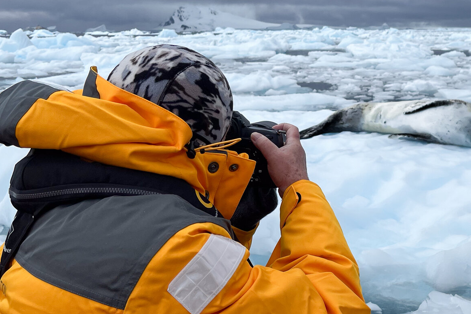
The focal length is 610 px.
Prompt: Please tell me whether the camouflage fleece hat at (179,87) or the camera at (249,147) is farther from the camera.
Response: camera

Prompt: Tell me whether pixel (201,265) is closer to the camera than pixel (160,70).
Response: Yes

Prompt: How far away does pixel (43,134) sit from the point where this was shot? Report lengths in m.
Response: 0.888

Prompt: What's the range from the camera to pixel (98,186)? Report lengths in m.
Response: 0.899

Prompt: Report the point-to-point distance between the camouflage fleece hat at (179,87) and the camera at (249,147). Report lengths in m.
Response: 0.237

